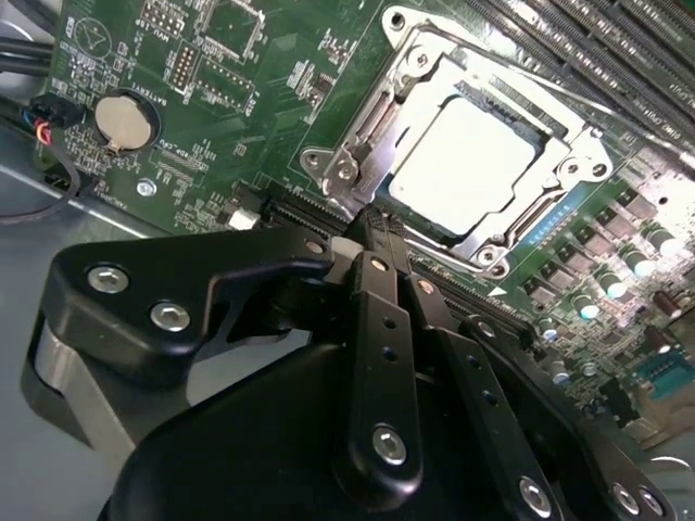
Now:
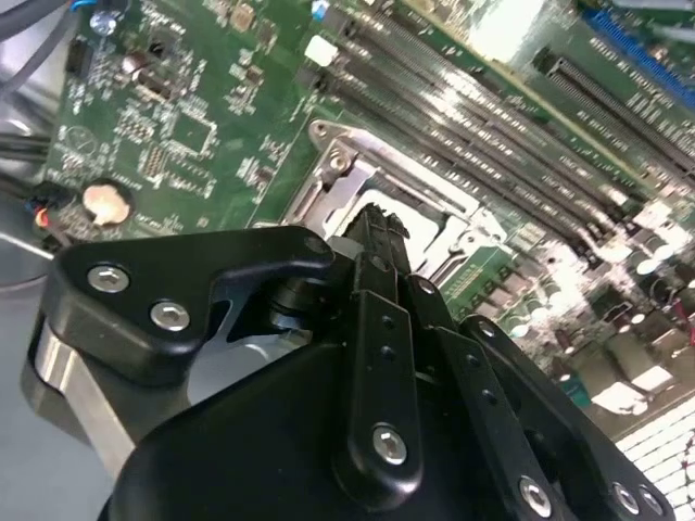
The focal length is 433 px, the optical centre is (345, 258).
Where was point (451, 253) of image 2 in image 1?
[544, 189]
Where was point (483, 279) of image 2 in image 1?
[577, 225]
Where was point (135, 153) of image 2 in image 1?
[161, 55]
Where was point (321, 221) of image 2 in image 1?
[391, 145]
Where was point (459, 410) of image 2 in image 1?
on the gripper
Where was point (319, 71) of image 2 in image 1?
out of view
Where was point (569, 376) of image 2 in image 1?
[669, 347]
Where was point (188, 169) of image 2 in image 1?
[226, 78]
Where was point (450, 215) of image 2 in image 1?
[550, 136]
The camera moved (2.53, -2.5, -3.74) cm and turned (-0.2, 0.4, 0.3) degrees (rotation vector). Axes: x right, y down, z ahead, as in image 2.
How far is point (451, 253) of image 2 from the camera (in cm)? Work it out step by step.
In image 1: (544, 189)
Lens distortion: small
Corrected for the turn = (544, 189) rotated by (0.2, -0.4, -0.3) degrees = (540, 187)
Shift in x = 540 - 451 = 89 px
Pixels from centre = 540 - 345 = 195 px
Depth = (focal length * move right - pixels from centre * move ahead) / shift = (433 * 2.53 - 195 * (-3.74)) / 89 = (1095.49 - (-729.3)) / 89 = 1824.79 / 89 = 20.5 cm
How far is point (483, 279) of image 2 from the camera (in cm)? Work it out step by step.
In image 1: (577, 225)
Lens distortion: small
Corrected for the turn = (577, 225) rotated by (0.2, -0.4, -0.3) degrees = (573, 222)
Shift in x = 573 - 483 = 90 px
Pixels from centre = 573 - 345 = 228 px
Depth = (focal length * move right - pixels from centre * move ahead) / shift = (433 * 2.53 - 228 * (-3.74)) / 90 = (1095.49 - (-852.72)) / 90 = 1948.21 / 90 = 21.6 cm
